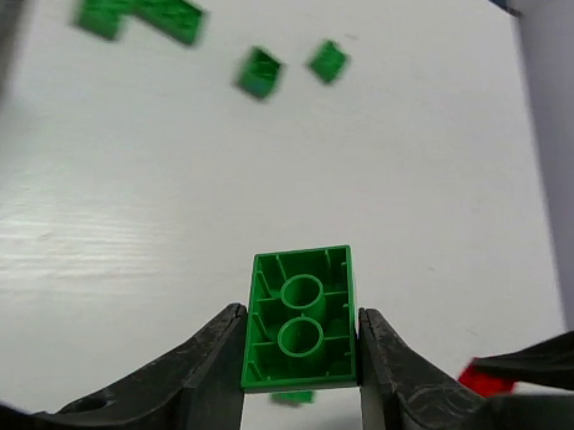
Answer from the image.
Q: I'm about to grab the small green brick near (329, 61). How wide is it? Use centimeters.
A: approx. 3.2 cm
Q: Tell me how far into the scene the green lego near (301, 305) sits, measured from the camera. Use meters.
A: approx. 0.155 m
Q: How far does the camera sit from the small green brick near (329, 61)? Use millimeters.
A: approx. 489 mm
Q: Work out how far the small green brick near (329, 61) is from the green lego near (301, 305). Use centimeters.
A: approx. 39.9 cm
